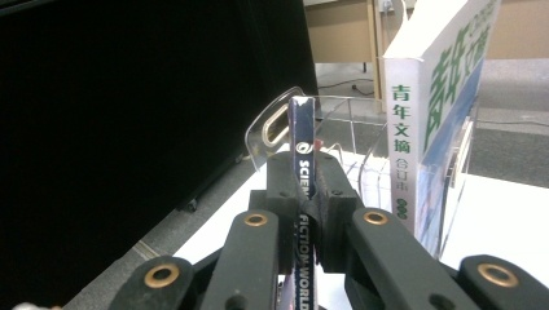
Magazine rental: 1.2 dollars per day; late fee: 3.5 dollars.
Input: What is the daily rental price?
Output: 1.2 dollars per day
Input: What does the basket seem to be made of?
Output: Metal wire
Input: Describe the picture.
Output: A black robotic gripper holds a thin, dark-spined magazine upright over a white surface, with a wire basket and a thick white book with green lettering behind it.
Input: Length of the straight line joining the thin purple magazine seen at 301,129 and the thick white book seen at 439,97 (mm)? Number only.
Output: 129
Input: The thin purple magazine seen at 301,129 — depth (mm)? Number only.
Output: 96
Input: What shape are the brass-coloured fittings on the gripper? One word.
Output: Round
